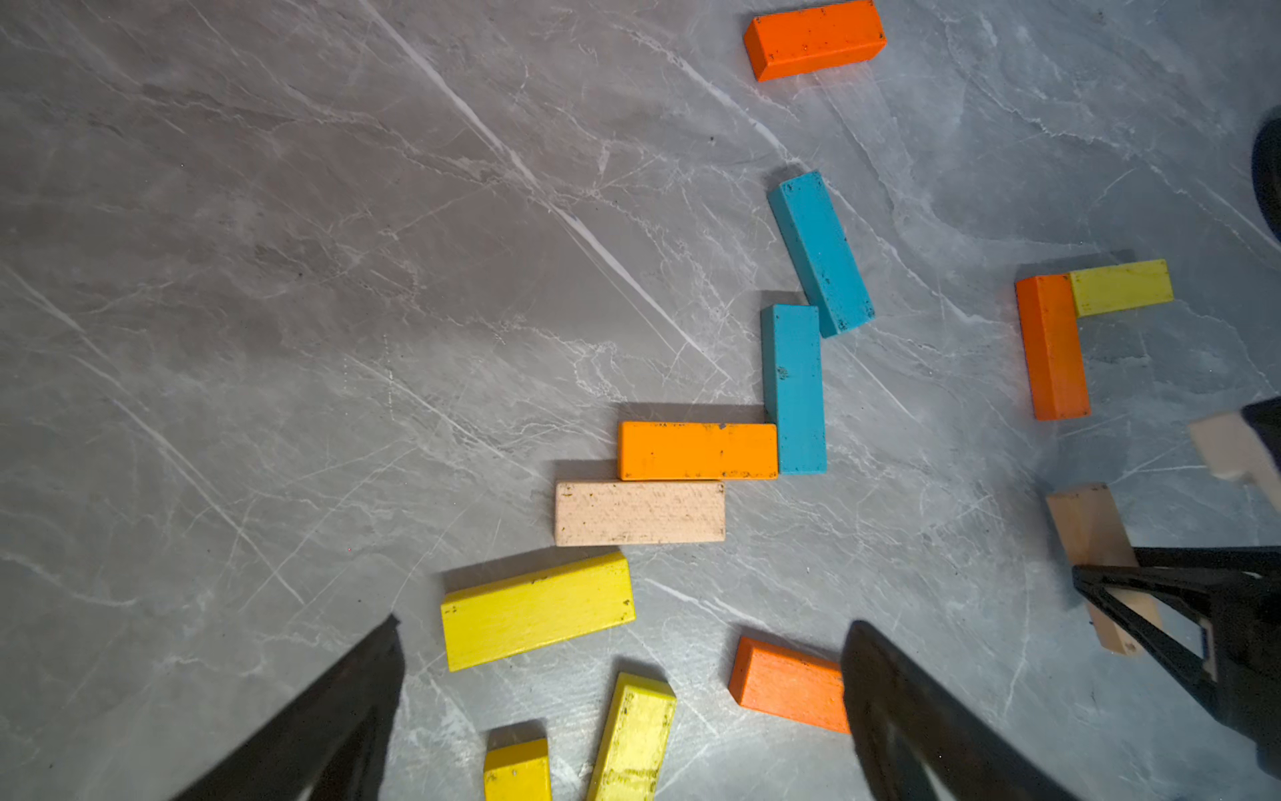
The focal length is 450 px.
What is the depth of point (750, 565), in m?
0.25
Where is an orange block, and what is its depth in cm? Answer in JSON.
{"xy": [807, 40], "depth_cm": 27.2}
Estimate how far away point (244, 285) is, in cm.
21.1
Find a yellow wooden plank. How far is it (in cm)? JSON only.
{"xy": [518, 769], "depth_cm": 20.4}
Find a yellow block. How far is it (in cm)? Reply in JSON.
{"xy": [504, 619], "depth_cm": 20.8}
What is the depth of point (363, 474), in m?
0.21
